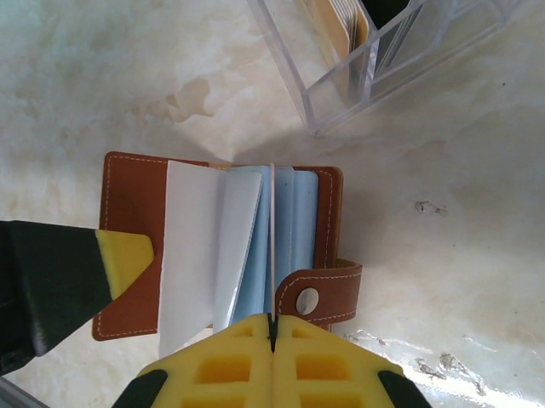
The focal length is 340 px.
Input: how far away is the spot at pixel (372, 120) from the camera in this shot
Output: Around 6.5 in
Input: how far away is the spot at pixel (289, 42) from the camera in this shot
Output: Around 7.3 in
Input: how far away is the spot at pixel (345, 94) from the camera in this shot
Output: Around 6.7 in
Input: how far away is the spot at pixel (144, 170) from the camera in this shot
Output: Around 7.2 in
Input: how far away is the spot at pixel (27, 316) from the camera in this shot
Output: Around 5.6 in
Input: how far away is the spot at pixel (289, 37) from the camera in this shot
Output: Around 7.3 in
